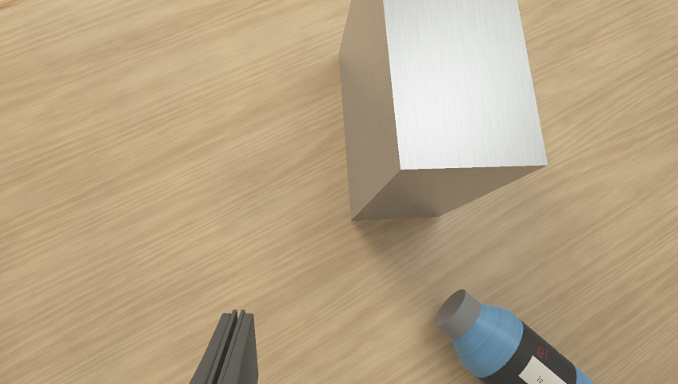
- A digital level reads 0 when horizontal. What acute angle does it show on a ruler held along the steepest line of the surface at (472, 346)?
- 51 deg
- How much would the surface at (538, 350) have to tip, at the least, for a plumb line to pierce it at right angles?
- 26 deg
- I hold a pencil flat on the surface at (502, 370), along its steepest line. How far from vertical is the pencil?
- 55 deg
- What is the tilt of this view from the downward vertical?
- 15 deg
